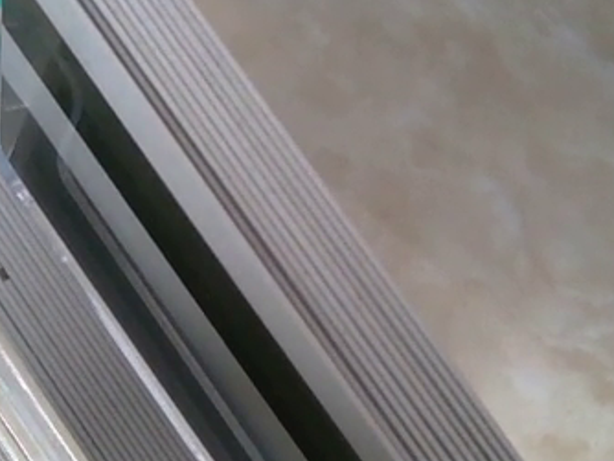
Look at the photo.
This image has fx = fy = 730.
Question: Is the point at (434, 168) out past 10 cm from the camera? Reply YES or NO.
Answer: YES.

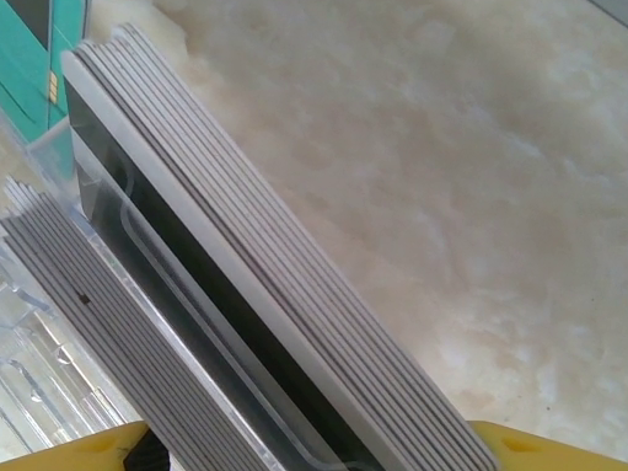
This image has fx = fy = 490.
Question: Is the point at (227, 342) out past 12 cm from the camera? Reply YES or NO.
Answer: NO.

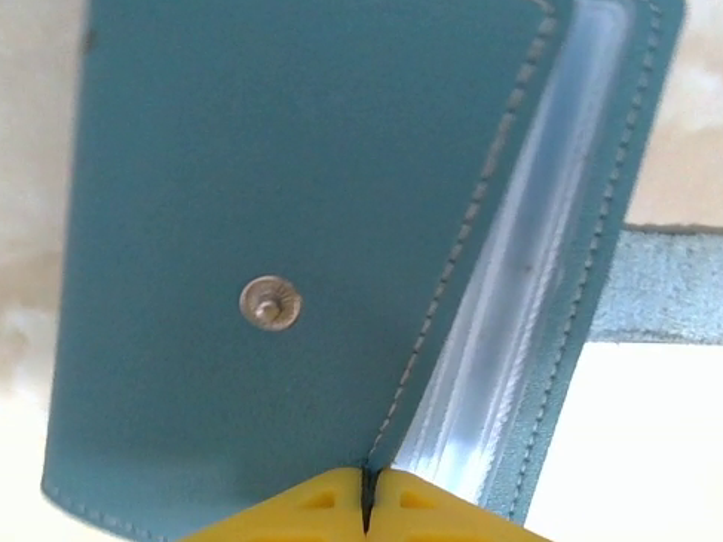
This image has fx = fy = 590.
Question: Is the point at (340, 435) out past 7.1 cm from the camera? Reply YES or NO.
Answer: YES.

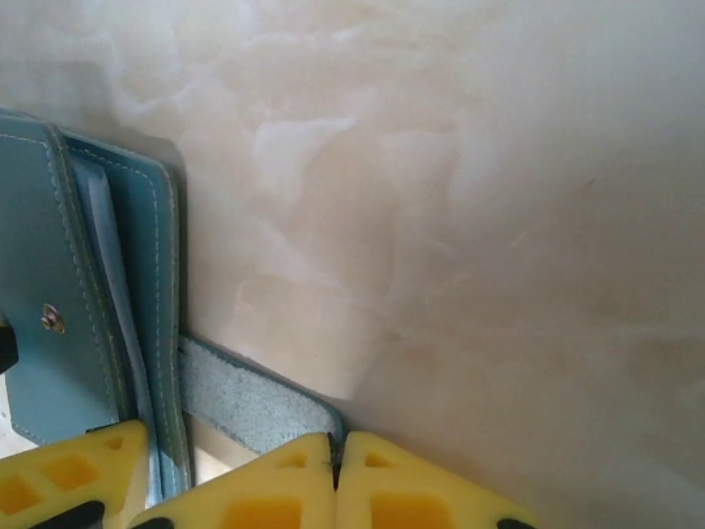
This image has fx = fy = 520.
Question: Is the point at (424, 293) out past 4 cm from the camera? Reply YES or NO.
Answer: YES.

